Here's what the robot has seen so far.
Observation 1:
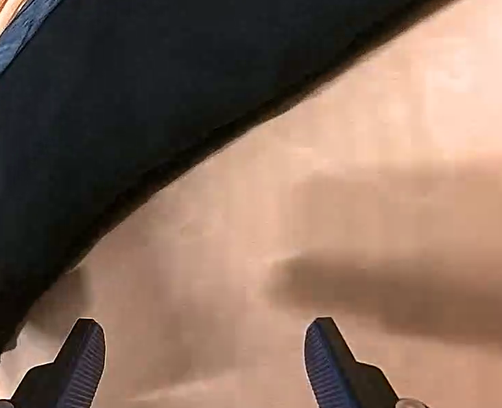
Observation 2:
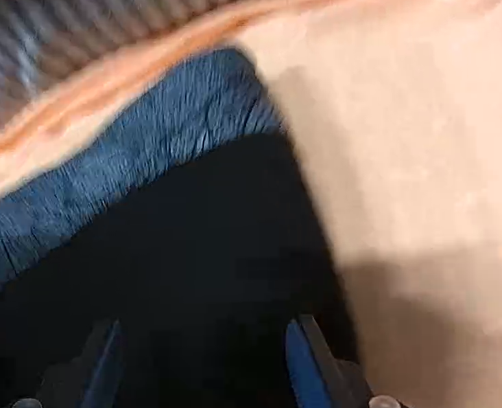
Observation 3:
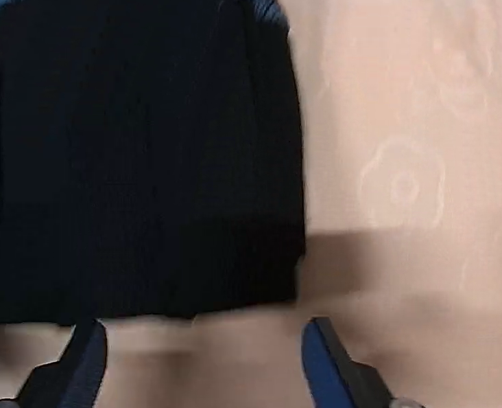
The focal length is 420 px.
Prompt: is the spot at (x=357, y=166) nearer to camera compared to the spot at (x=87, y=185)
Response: no

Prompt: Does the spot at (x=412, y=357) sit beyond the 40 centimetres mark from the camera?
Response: no

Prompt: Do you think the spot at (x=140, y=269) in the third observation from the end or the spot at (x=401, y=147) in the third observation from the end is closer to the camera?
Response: the spot at (x=401, y=147) in the third observation from the end

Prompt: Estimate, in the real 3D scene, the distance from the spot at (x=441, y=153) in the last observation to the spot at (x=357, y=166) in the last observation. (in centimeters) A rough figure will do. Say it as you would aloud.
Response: four centimetres

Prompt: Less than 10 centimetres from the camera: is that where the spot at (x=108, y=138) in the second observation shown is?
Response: no

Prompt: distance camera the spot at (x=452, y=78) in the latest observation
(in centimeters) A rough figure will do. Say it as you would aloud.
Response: twenty centimetres

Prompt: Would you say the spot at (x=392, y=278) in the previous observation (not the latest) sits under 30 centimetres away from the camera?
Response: yes

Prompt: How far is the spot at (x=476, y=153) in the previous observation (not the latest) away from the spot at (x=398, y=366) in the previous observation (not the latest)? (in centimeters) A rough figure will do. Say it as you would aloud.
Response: nine centimetres

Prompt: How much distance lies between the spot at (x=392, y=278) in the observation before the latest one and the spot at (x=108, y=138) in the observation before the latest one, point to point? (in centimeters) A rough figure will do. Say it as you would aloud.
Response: thirteen centimetres

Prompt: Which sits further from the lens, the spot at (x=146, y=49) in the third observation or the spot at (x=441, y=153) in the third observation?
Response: the spot at (x=441, y=153) in the third observation

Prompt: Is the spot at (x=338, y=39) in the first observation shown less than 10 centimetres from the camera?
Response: no

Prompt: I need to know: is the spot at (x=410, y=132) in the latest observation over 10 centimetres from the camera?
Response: yes

